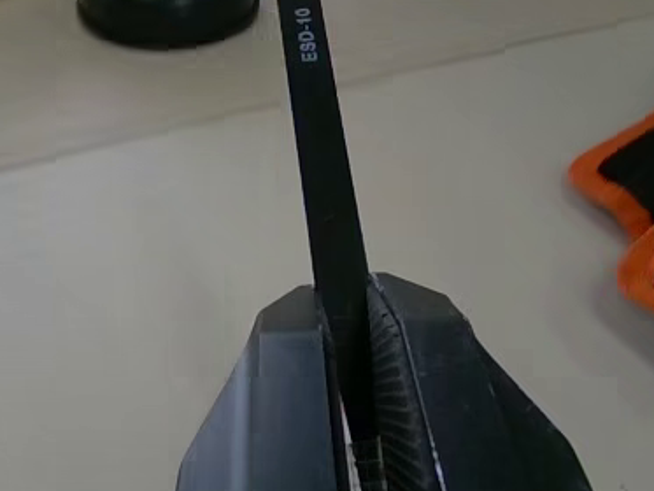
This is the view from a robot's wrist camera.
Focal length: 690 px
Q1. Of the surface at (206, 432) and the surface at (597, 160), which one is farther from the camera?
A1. surface at (597, 160)

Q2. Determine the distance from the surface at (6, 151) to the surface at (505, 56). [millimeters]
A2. 240

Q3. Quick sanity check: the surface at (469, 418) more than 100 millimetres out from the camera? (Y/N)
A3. N.

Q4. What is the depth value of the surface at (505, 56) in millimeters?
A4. 350

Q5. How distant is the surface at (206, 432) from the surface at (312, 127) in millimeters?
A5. 56

